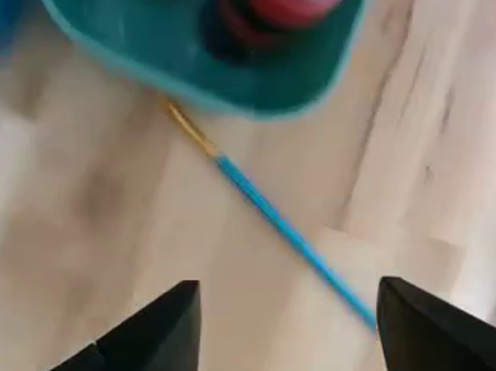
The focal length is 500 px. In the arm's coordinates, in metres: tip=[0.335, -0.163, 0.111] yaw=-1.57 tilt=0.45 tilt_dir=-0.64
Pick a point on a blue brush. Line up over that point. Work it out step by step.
Blue brush: pixel (278, 221)
Going straight down, the gripper lands at: (201, 262)
Gap right in the picture ~ 0.036 m
Gap up in the picture ~ 0.019 m
Picture right, in the arm's axes = (cos(yaw), sin(yaw)) = (cos(-1.57), sin(-1.57)) = (0.001, -1.000)
Picture up, in the arm's axes = (-sin(yaw), cos(yaw)) = (1.000, 0.001)
Move = gap right * picture right + gap up * picture up = 0.036 * (0.001, -1.000) + 0.019 * (1.000, 0.001) = (0.019, -0.036) m
Goal = tip + move = (0.335, -0.163) + (0.019, -0.036) = (0.354, -0.199) m
Length of the move = sqrt(0.019**2 + (-0.036)**2) = 0.041 m
Lined up to begin with (within 0.02 m)? 0.041 >= 0.02, so no
